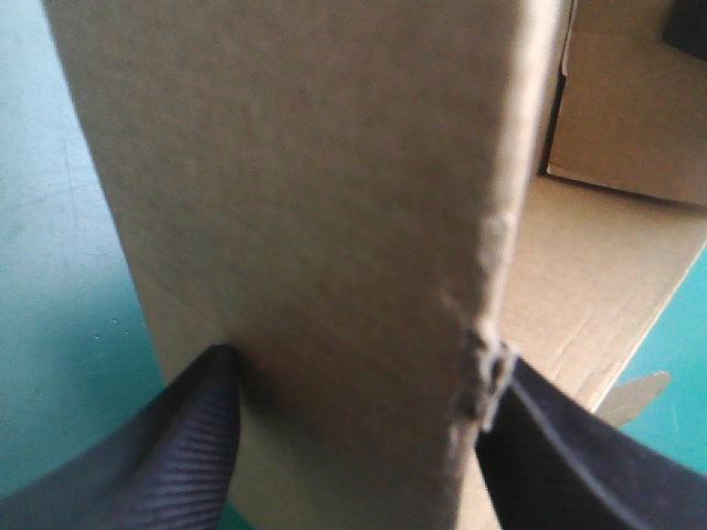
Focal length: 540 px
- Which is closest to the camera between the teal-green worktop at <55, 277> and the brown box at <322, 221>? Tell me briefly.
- The brown box is the nearer one.
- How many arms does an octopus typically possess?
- An octopus typically possesses eight arms.
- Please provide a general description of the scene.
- A close-up view shows brown cardboard filling much of the frame, with its nearest edge blurred and slightly worn. Two dark gripper fingers extend from the bottom corners on either side of the cardboard. Further cardboard pieces appear at the right, above a teal-green surface.
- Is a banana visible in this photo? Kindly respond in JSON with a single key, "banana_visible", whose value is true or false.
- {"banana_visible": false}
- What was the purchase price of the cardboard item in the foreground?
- Cannot be determined from the photo.
